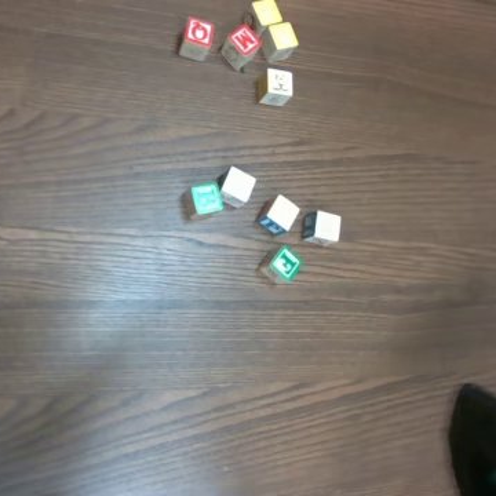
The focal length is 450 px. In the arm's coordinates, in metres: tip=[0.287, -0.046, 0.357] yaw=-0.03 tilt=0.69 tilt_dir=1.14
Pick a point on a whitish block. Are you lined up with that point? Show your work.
Whitish block: pixel (236, 181)
Where the gripper would land if lowered straight down: (96, 340)
Gap right in the image ≈ 0.132 m
Gap up in the image ≈ 0.167 m
Image right, in the arm's axes = (cos(yaw), sin(yaw)) = (cos(-0.03), sin(-0.03)) = (1.000, -0.030)
Image up, in the arm's axes = (-sin(yaw), cos(yaw)) = (0.030, 1.000)
Move = gap right × image right + gap up × image up = 0.132 × (1.000, -0.030) + 0.167 × (0.030, 1.000) = (0.137, 0.163) m
Target = tip + move = (0.287, -0.046) + (0.137, 0.163) = (0.424, 0.117) m
Length of the move = √(0.137² + 0.163²) = 0.213 m
Lined up (within 0.02 m)? 0.213 ≥ 0.02, so no
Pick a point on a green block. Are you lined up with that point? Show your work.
Green block: pixel (205, 192)
Where the gripper would land if lowered straight down: (96, 340)
Gap right in the image ≈ 0.098 m
Gap up in the image ≈ 0.152 m
Image right, in the arm's axes = (cos(yaw), sin(yaw)) = (cos(-0.03), sin(-0.03)) = (1.000, -0.030)
Image up, in the arm's axes = (-sin(yaw), cos(yaw)) = (0.030, 1.000)
Move = gap right × image right + gap up × image up = 0.098 × (1.000, -0.030) + 0.152 × (0.030, 1.000) = (0.103, 0.149) m
Target = tip + move = (0.287, -0.046) + (0.103, 0.149) = (0.390, 0.103) m
Length of the move = √(0.103² + 0.149²) = 0.181 m
Lined up (within 0.02 m)? 0.181 ≥ 0.02, so no
